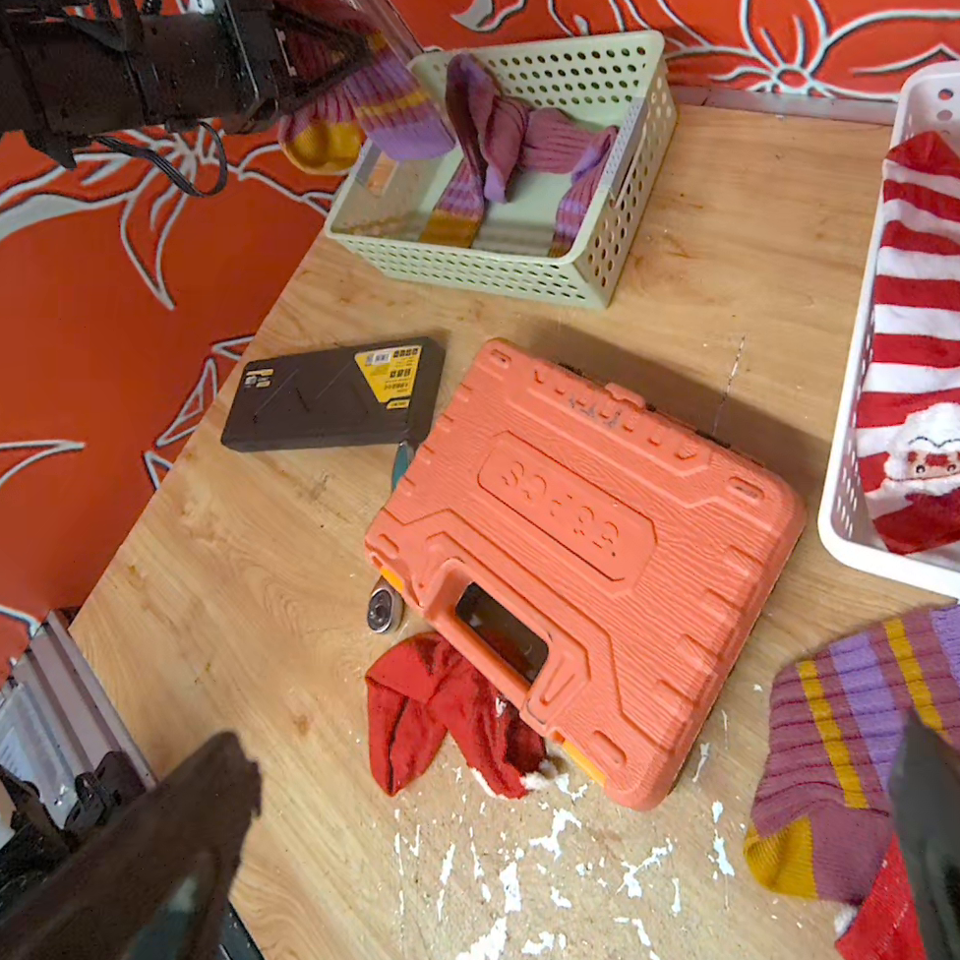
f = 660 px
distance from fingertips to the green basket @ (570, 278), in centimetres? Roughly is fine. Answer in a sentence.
The distance from the fingertips to the green basket @ (570, 278) is 44 cm.
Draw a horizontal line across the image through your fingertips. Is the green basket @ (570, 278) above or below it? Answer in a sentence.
In the image, the green basket @ (570, 278) is above the fingertips.
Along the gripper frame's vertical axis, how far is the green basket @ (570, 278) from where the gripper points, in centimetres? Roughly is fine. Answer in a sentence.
The TCP, moving up or down in the tool frame to center on the green basket @ (570, 278), needs to go 7 cm down.
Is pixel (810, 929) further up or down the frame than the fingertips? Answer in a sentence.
Pixel (810, 929) is further down in the frame.
